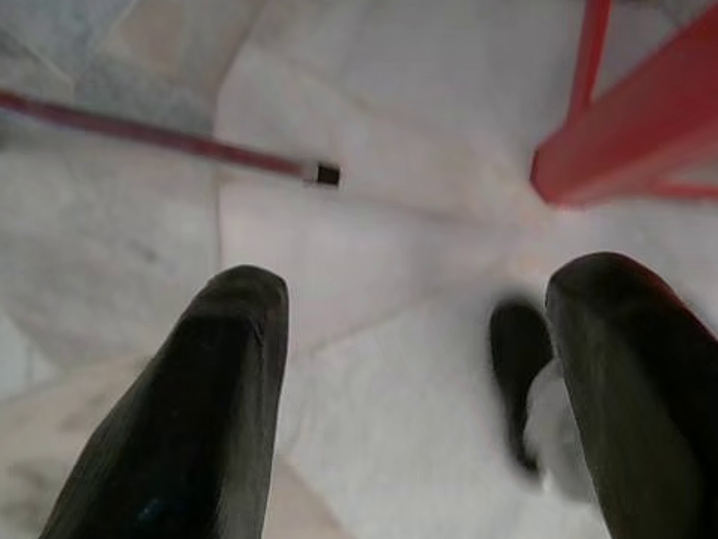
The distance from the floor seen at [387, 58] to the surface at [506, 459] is 45.6 cm.
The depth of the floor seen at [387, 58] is 65.6 cm.
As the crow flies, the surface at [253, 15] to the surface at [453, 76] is 23.4 cm.
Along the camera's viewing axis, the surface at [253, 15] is 67.1 cm out.
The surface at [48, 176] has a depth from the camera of 70.8 cm.
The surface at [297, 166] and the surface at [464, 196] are 18.3 cm apart.
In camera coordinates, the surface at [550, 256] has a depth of 64.8 cm.
